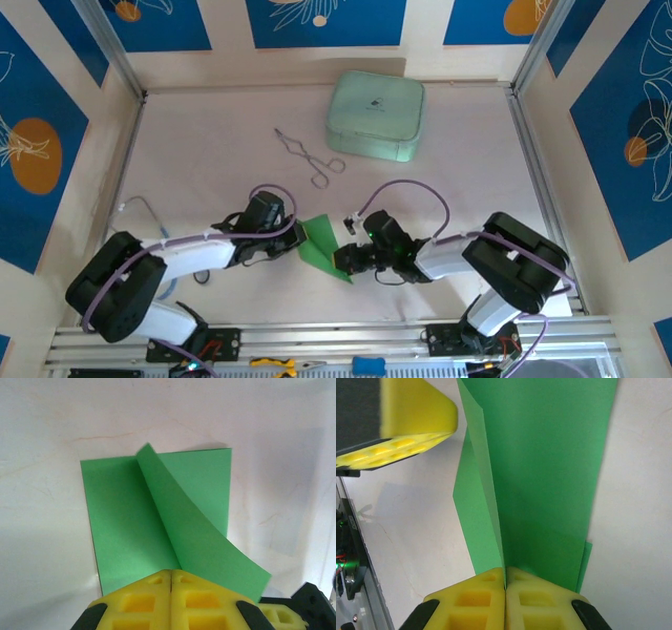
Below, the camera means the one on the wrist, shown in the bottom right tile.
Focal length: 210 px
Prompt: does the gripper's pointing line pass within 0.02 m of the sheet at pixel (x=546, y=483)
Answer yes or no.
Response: No.

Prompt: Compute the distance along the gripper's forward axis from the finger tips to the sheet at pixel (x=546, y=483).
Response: 0.024 m or so.

